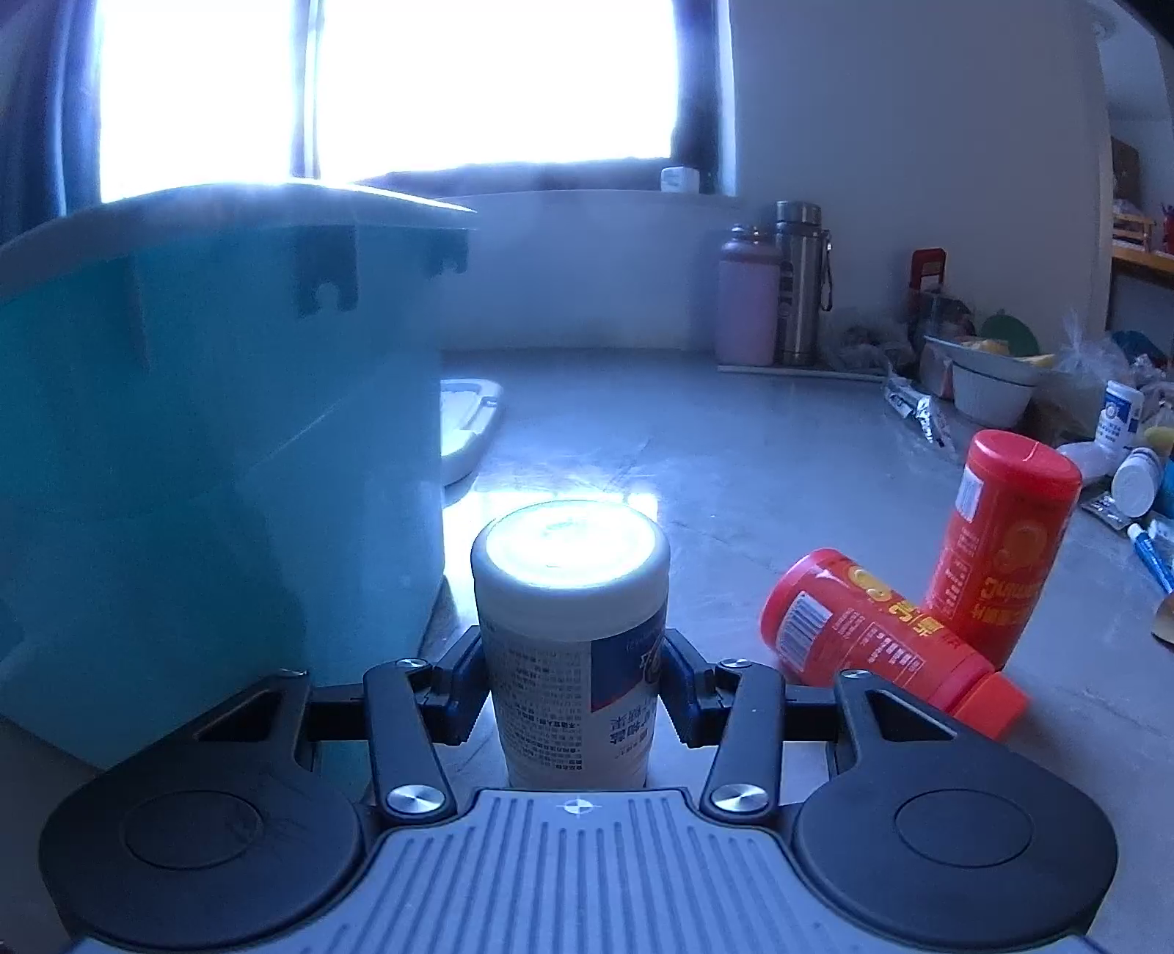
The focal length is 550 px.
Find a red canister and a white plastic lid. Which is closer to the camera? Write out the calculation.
Red canister: pixel (1017, 494), depth: about 15.1 cm
White plastic lid: pixel (569, 571), depth: about 11.3 cm
Comparison: 11.3 < 15.1
Closer: white plastic lid
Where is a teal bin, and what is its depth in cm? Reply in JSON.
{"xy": [221, 362], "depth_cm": 7.9}
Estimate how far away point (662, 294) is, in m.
0.775
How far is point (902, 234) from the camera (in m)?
0.692
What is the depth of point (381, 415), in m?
0.165
